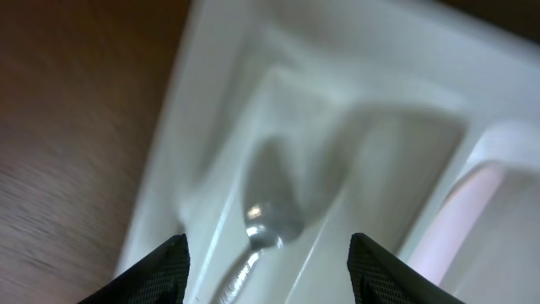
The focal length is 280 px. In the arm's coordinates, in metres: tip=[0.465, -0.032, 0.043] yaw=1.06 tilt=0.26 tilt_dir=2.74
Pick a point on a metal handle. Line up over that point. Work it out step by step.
Metal handle: pixel (233, 282)
Spot straight below the gripper: (272, 197)
Error right in the image ≈ -0.023 m
Error up in the image ≈ -0.054 m
Image right, in the arm's axes = (cos(yaw), sin(yaw)) = (cos(1.06), sin(1.06)) = (0.489, 0.872)
Image up, in the arm's axes = (-sin(yaw), cos(yaw)) = (-0.872, 0.489)
Move = error right × image right + error up × image up = -0.023 × (0.489, 0.872) + (-0.054) × (-0.872, 0.489) = (0.036, -0.046) m
New position = tip + move = (0.465, -0.032) + (0.036, -0.046) = (0.501, -0.078) m
Length of the move = √(0.036² + (-0.046)²) = 0.058 m
Already lined up (within 0.02 m)? 0.058 ≥ 0.02, so no
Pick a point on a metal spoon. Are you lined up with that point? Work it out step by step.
Metal spoon: pixel (272, 215)
Spot straight below the gripper: (272, 197)
Error right in the image ≈ 0.000 m
Error up in the image ≈ -0.010 m
Image right, in the arm's axes = (cos(yaw), sin(yaw)) = (cos(1.06), sin(1.06)) = (0.489, 0.872)
Image up, in the arm's axes = (-sin(yaw), cos(yaw)) = (-0.872, 0.489)
Move = error right × image right + error up × image up = 0.000 × (0.489, 0.872) + (-0.010) × (-0.872, 0.489) = (0.009, -0.005) m
New position = tip + move = (0.465, -0.032) + (0.009, -0.005) = (0.474, -0.037) m
Length of the move = √(0.009² + (-0.005)²) = 0.010 m
Lined up (within 0.02 m)? 0.010 < 0.02, so yes
